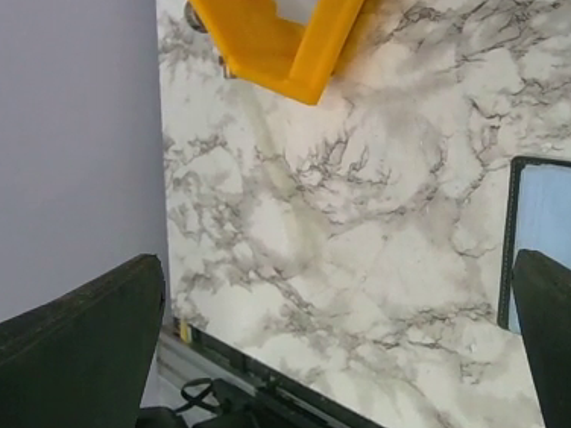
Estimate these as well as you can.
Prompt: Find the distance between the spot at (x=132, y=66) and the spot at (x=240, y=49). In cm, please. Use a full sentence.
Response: A straight line from the spot at (x=132, y=66) to the spot at (x=240, y=49) would be 40.4 centimeters long.

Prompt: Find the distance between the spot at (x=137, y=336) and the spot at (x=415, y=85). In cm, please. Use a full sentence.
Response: A straight line from the spot at (x=137, y=336) to the spot at (x=415, y=85) would be 31.2 centimeters long.

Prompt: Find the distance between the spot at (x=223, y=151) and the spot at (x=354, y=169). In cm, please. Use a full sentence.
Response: A straight line from the spot at (x=223, y=151) to the spot at (x=354, y=169) would be 22.7 centimeters long.

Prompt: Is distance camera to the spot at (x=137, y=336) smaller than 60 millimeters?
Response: No

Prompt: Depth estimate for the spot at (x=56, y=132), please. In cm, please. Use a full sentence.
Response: The distance between the lens and the spot at (x=56, y=132) is 78.6 centimeters.

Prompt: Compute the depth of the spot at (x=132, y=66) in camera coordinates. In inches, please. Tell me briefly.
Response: The spot at (x=132, y=66) sits 32.4 inches from the camera.

